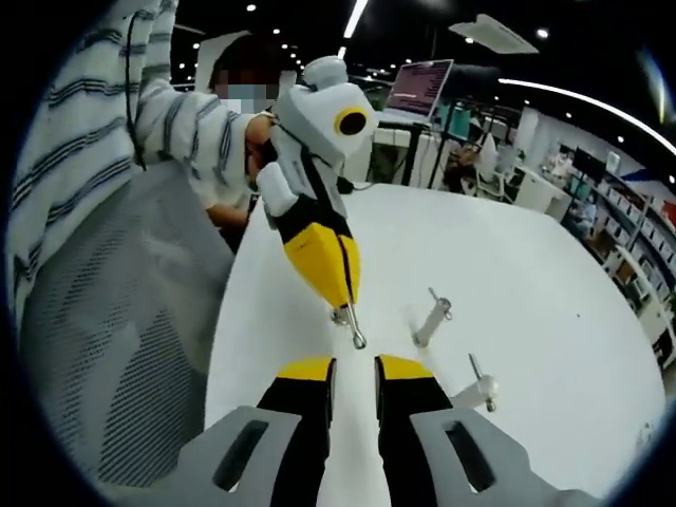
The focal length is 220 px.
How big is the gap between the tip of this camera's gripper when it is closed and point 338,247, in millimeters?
69

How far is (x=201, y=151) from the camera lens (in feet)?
0.589

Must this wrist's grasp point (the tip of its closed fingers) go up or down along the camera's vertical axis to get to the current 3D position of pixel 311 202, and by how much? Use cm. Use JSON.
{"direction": "up", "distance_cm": 9.6}

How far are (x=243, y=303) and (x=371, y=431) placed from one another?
0.183m

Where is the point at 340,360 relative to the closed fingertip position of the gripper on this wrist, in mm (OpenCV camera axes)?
(-11, 32, 68)

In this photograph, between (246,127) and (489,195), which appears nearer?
(246,127)

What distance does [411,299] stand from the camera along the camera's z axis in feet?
0.864

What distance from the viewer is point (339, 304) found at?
0.123 meters

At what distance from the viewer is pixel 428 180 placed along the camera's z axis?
6.282ft

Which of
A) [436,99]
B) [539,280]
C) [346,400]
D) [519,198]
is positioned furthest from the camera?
[519,198]

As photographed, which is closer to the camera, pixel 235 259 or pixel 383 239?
pixel 235 259

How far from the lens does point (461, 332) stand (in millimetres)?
229

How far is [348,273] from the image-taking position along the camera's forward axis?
5.39 inches

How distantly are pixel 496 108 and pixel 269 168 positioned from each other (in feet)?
20.080

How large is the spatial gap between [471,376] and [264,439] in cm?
21.7

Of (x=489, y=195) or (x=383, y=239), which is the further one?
(x=489, y=195)

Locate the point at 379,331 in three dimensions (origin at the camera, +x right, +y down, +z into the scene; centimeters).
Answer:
(3.2, 7.5, 22.4)

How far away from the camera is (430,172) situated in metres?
1.869

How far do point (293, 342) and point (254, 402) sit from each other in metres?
0.072

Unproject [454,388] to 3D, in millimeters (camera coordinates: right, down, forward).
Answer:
(103, 125, 175)

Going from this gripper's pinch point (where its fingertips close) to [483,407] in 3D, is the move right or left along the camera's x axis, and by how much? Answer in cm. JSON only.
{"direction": "right", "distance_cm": 12.7}

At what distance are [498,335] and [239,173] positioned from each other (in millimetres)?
353

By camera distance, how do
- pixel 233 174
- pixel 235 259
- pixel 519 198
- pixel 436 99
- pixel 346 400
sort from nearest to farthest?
pixel 346 400
pixel 233 174
pixel 235 259
pixel 436 99
pixel 519 198

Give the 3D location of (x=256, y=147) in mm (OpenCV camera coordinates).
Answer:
(-83, -100, 172)

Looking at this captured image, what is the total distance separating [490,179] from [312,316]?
235.3 centimetres

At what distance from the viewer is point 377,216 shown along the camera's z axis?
0.415 metres

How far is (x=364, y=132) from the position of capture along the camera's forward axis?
164 millimetres
